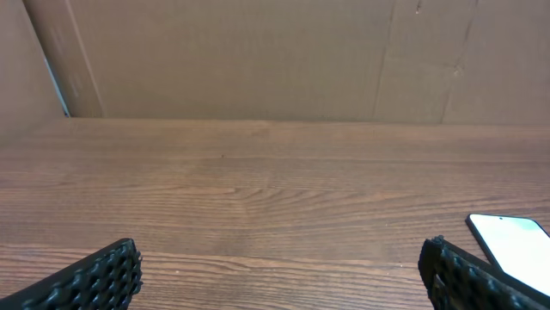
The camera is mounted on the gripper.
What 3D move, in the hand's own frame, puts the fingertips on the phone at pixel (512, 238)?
Right 0.264 metres, down 0.145 metres, forward 0.166 metres
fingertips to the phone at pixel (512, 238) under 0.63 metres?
Yes
